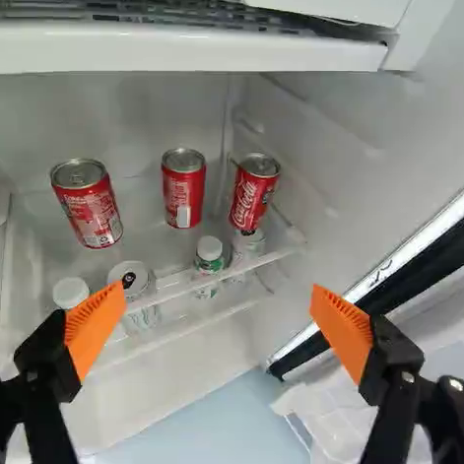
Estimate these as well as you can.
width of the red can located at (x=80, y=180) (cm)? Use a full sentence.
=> The red can located at (x=80, y=180) is roughly 5.7 cm across.
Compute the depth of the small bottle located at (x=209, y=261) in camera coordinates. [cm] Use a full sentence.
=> From where the picture was taken, the small bottle located at (x=209, y=261) is about 38.6 cm away.
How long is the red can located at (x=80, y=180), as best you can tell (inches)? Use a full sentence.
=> The real-world length of the red can located at (x=80, y=180) comes to approximately 4.3 in.
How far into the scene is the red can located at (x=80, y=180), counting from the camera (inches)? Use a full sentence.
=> The red can located at (x=80, y=180) has a depth from the camera of 9.7 in.
